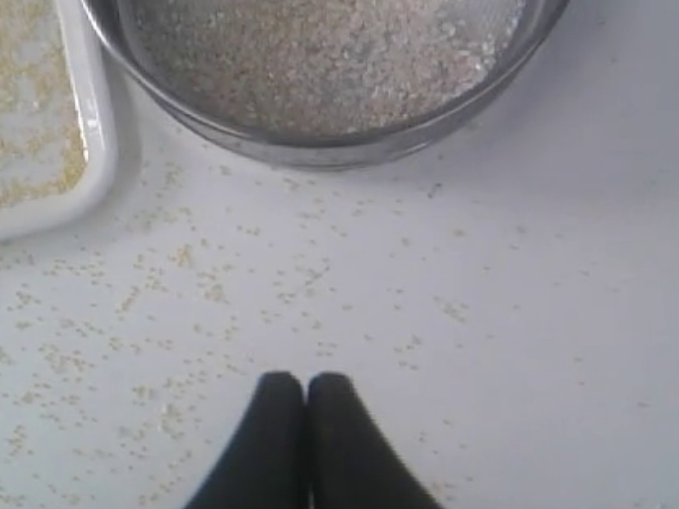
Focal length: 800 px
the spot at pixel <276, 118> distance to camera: 33.8 cm
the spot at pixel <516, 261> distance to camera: 33.0 cm
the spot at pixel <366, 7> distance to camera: 35.2 cm
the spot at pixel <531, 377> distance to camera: 32.0 cm
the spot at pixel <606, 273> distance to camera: 32.8 cm
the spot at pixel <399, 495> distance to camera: 9.0 cm
